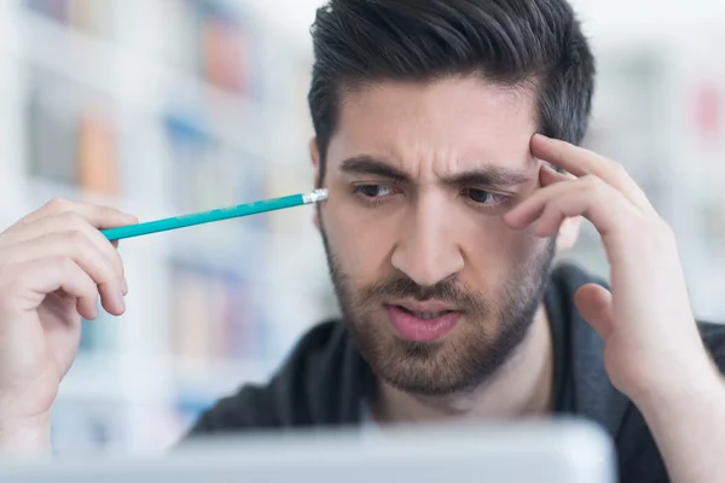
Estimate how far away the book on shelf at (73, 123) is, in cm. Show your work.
Edge pixels: (33, 68), (117, 193)
Real size ≈ 39.3 cm
Apparent size = √((117 - 33)² + (193 - 68)²) = 151 px
Focal length ≈ 920 px
Depth = focal length · real size / apparent size = 920 · 39.3 / 151 = 239.4 cm
